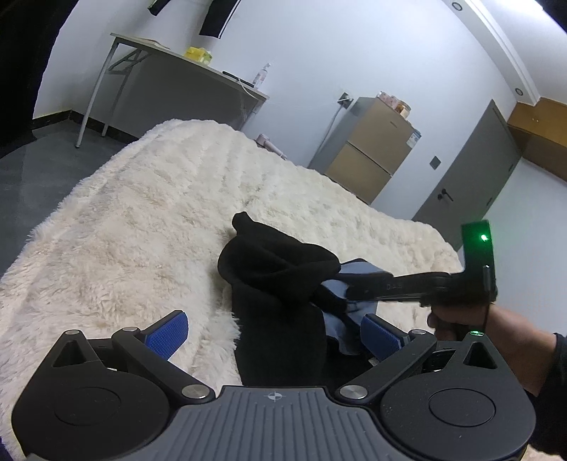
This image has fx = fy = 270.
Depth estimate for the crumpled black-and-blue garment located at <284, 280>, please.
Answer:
Around 0.29 meters.
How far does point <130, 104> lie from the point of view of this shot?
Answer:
Around 1.41 meters.
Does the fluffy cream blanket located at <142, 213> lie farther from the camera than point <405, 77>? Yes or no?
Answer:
No.
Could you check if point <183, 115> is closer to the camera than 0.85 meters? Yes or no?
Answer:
No.
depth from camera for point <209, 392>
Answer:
Around 0.06 meters.
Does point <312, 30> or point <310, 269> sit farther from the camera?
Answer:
Point <312, 30>.
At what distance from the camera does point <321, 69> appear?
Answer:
Around 1.41 meters.
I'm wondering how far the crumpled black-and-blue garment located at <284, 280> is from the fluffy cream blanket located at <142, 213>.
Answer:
Around 0.19 meters.
